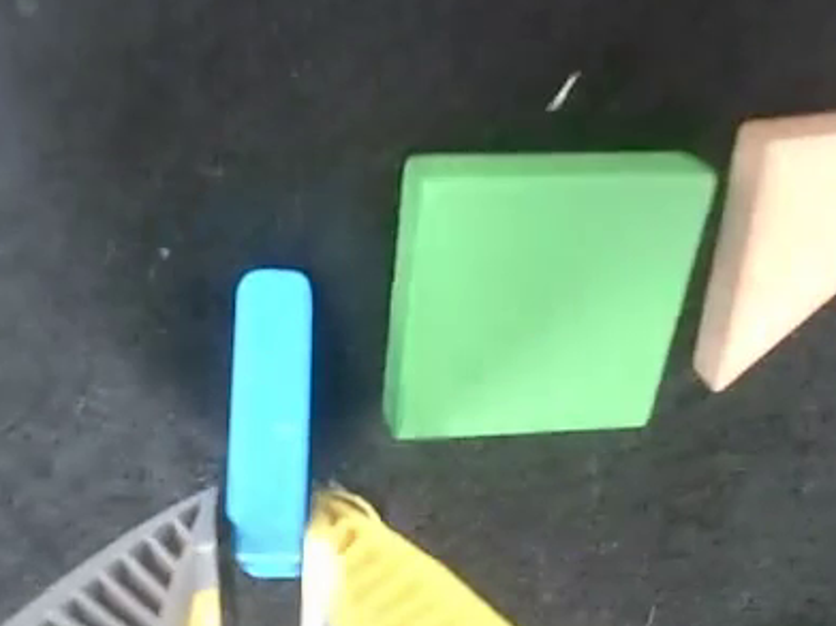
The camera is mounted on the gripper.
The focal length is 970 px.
Query: A tight bounding box around the green square must grow to also include the tan triangle. Which side edge has to be pushed outward, the right or left one?
A: left
B: right
Result: B
Query: If this picture were projected onto a translucent screen, which side would the tan triangle be on for someone watching from behind it: left or right?
A: left
B: right
Result: A
